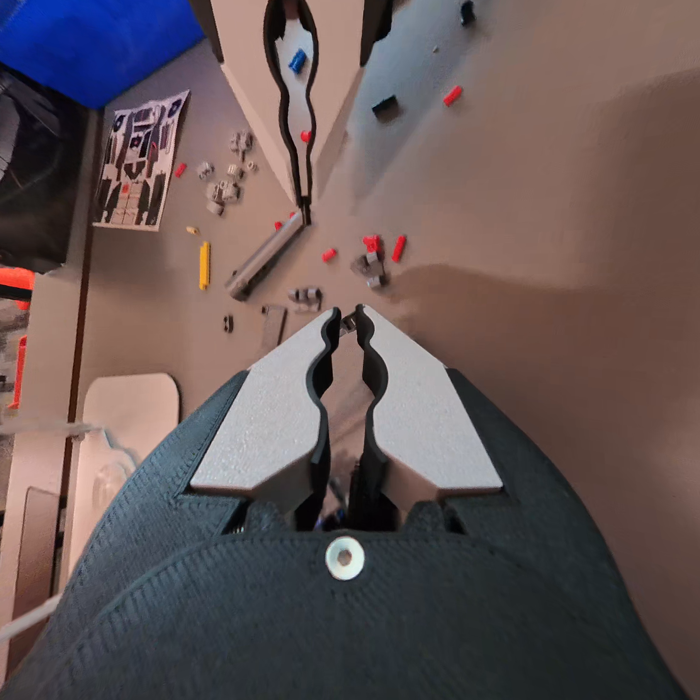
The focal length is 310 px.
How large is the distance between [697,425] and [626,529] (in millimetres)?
51

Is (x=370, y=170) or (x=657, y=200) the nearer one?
(x=657, y=200)

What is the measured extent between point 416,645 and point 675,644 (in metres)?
0.16

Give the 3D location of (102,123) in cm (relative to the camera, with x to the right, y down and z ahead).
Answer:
(-33.8, -31.1, 41.5)

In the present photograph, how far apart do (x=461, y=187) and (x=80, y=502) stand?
45.9 cm

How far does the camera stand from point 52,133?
40.3 cm

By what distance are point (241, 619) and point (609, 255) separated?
186 millimetres

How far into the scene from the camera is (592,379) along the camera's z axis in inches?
5.62

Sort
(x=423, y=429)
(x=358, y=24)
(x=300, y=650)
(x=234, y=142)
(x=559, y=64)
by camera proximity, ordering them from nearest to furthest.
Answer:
(x=300, y=650) → (x=423, y=429) → (x=358, y=24) → (x=559, y=64) → (x=234, y=142)

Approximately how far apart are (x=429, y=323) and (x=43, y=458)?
50.7 centimetres

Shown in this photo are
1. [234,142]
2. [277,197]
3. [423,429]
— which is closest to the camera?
[423,429]

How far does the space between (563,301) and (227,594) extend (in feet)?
0.56

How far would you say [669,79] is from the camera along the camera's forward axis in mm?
138

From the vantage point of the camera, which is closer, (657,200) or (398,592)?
(398,592)

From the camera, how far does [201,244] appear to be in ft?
0.94

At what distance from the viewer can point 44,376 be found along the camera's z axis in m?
0.42

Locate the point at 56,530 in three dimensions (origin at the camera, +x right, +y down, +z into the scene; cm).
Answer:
(-33.8, 20.7, 36.2)

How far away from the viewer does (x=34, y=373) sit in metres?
0.43

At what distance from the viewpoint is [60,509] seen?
0.36m

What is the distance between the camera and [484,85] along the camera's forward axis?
17.7 cm

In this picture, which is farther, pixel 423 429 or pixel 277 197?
pixel 277 197

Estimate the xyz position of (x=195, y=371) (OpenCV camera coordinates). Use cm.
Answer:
(-13.6, 1.8, 27.4)

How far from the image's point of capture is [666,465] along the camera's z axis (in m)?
0.13
